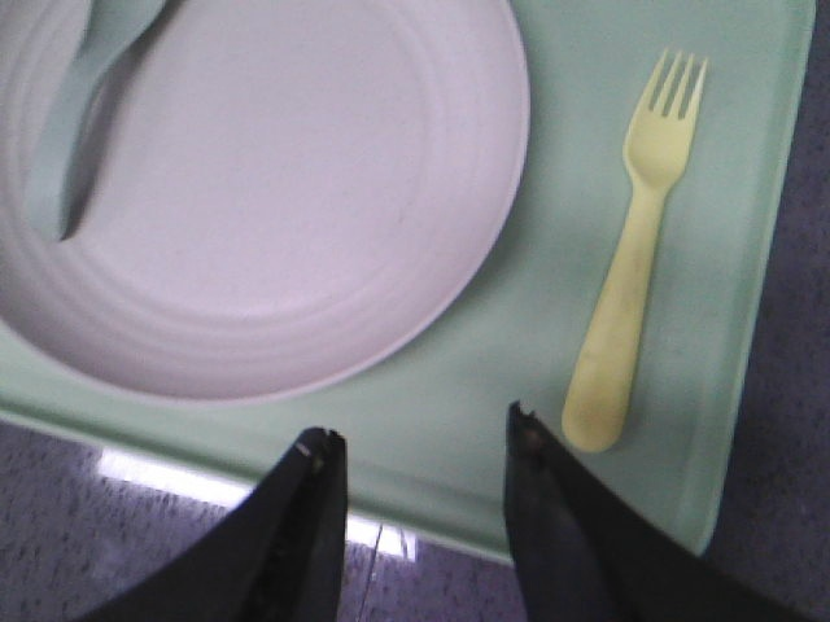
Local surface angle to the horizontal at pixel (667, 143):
5°
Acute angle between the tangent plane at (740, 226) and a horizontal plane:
11°
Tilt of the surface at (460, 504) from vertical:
74°
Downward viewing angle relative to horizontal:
82°
